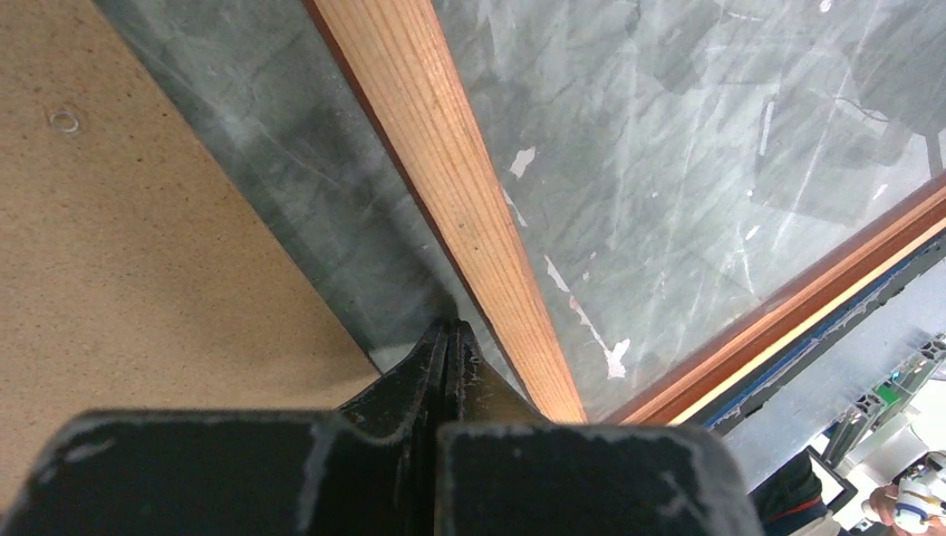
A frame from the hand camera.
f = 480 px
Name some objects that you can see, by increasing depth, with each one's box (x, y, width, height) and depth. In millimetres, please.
- small metal ring: [49, 109, 30, 25]; 72 mm
- wooden strip: [303, 0, 283, 422]; 84 mm
- wooden strip: [0, 0, 378, 513]; 91 mm
- wooden strip: [608, 174, 338, 250]; 288 mm

